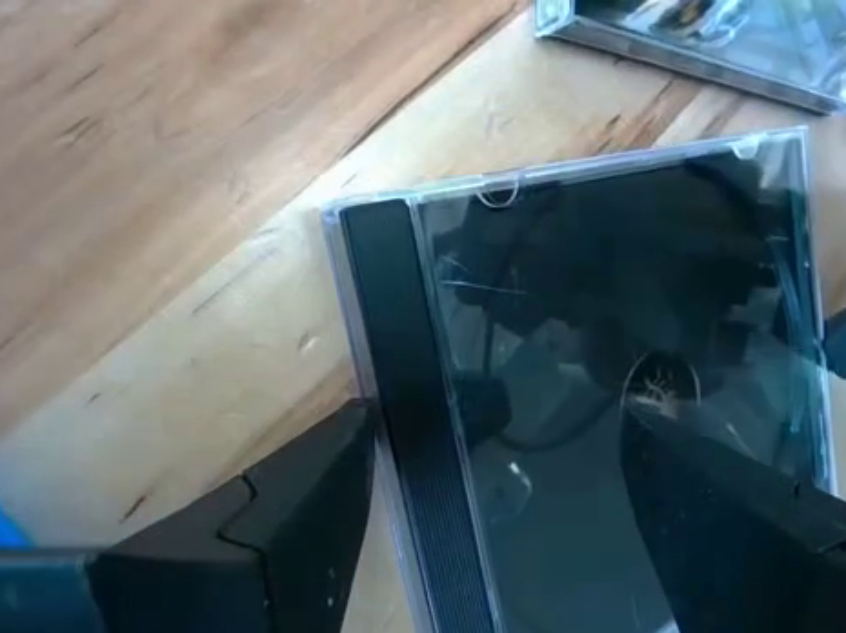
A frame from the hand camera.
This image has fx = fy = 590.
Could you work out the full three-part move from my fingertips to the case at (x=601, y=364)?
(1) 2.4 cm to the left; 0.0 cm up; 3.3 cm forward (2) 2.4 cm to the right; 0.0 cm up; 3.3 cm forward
2
